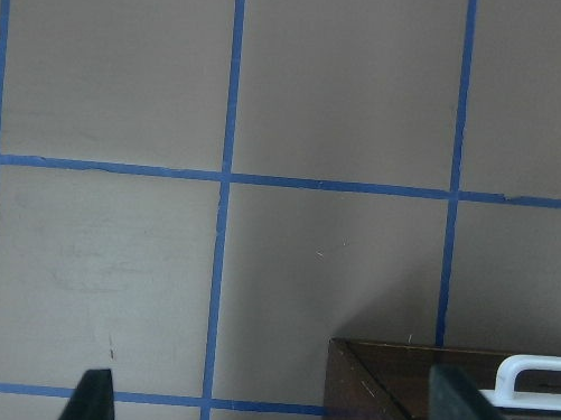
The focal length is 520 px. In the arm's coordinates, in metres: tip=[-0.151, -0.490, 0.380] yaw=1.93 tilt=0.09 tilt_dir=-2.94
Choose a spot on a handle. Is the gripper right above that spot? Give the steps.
Handle: pixel (505, 398)
Spot straight below the gripper: (235, 242)
Error right in the image ≈ 0.196 m
Error up in the image ≈ -0.099 m
Image right, in the arm's axes = (cos(yaw), sin(yaw)) = (cos(1.93), sin(1.93)) = (-0.352, 0.936)
Image up, in the arm's axes = (-sin(yaw), cos(yaw)) = (-0.936, -0.352)
Move = error right * image right + error up * image up = 0.196 * (-0.352, 0.936) + (-0.099) * (-0.936, -0.352) = (0.024, 0.218) m
New position = tip + move = (-0.151, -0.490) + (0.024, 0.218) = (-0.127, -0.272) m
Distance to move = sqrt(0.024^2 + 0.218^2) = 0.219 m
Lined up (within 0.02 m)? 0.219 >= 0.02, so no
